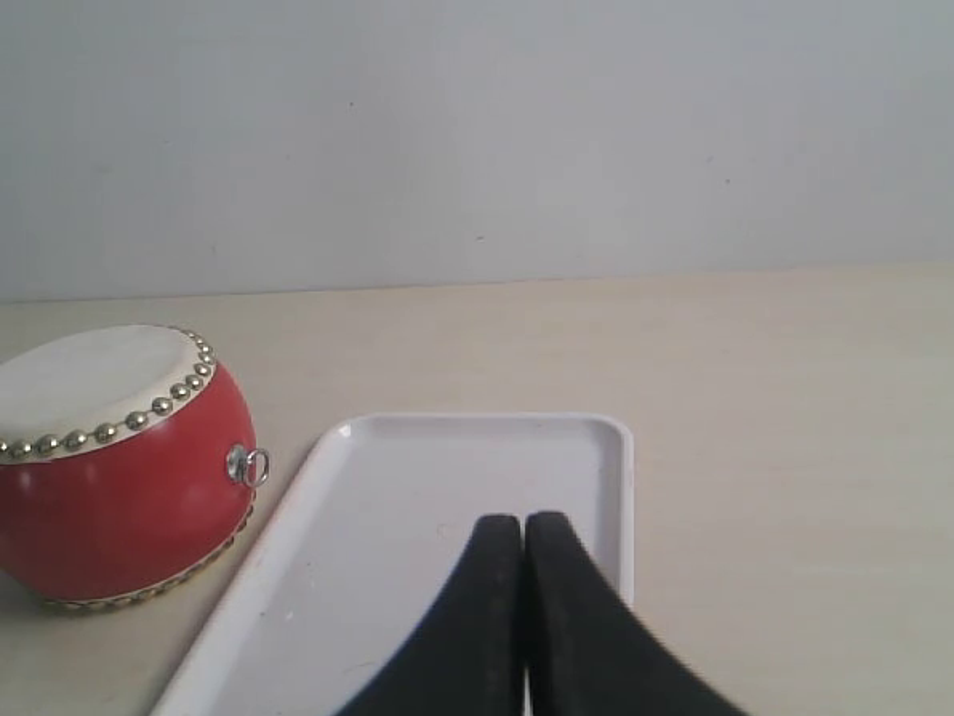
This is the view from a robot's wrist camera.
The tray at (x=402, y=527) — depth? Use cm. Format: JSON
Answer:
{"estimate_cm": 42.0}
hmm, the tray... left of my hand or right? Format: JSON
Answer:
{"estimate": "left"}
